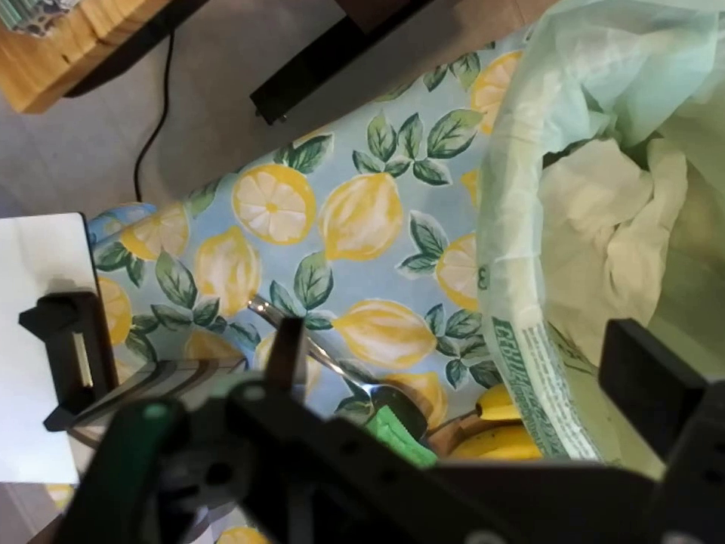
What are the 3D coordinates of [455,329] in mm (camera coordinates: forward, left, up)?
(508, -84, -52)

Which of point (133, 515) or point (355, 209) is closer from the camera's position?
point (133, 515)

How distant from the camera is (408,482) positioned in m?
0.083

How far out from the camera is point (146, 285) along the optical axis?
0.543 m

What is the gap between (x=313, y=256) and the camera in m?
0.510

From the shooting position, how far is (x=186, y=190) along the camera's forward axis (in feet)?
4.164

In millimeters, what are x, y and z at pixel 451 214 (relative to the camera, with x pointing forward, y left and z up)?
(483, -77, 50)

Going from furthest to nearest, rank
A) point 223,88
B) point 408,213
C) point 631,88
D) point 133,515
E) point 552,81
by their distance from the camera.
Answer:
point 223,88, point 408,213, point 631,88, point 552,81, point 133,515

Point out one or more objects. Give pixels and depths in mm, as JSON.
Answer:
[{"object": "green wrapper", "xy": [399, 434], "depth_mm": 518}, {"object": "spoon", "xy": [322, 355], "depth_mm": 528}]

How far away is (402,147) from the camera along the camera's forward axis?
0.476m

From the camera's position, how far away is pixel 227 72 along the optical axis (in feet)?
3.910

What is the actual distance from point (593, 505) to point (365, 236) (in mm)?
419

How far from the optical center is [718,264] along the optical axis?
1.370 ft

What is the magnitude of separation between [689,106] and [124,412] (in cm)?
34.8

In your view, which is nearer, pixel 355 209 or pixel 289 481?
pixel 289 481

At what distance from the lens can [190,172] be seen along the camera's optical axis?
1.259 m

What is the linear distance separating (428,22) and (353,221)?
2.785 feet

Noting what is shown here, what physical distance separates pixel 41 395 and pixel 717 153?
0.643 metres
